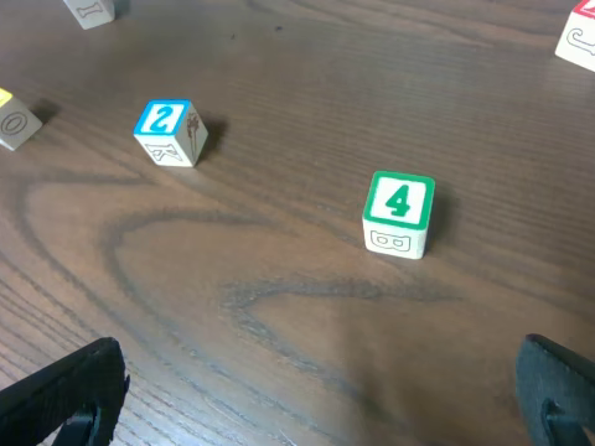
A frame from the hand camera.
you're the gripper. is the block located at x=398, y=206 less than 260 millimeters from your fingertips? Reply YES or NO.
YES
